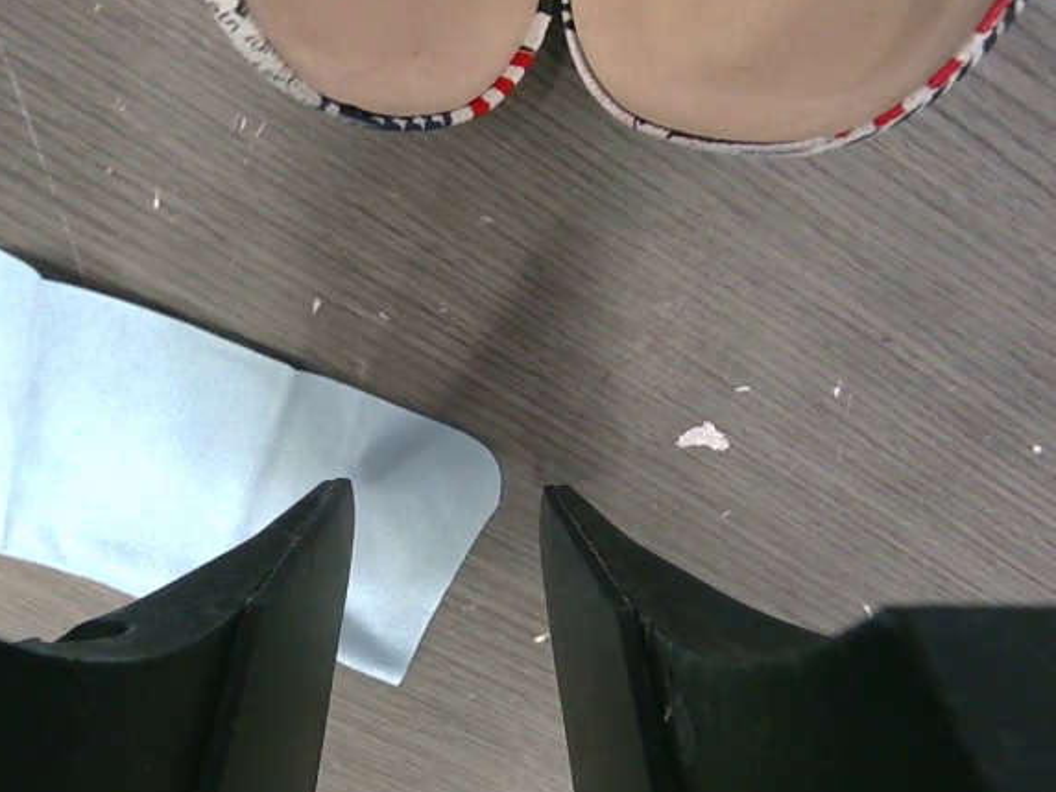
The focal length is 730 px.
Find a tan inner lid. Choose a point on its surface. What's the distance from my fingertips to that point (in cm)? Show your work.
Where the fingertips would meet: pixel (444, 501), depth ≈ 14.9 cm
Tan inner lid: pixel (717, 50), depth ≈ 10.2 cm
Forward = object depth - fingertip depth = 10.2 - 14.9 = -4.7 cm
Right of the fingertips ≈ 4.0 cm
Down from the fingertips ≈ -7.0 cm
Straight-line distance = sqrt(forward^2 + right^2 + down^2) = sqrt((-4.7)^2 + 4.0^2 + (-7.0)^2) = 9.3 cm
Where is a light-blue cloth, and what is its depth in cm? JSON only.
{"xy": [69, 429], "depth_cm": 15.4}
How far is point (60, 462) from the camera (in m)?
0.158
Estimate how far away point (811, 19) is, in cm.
9.5
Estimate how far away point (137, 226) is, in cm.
13.6
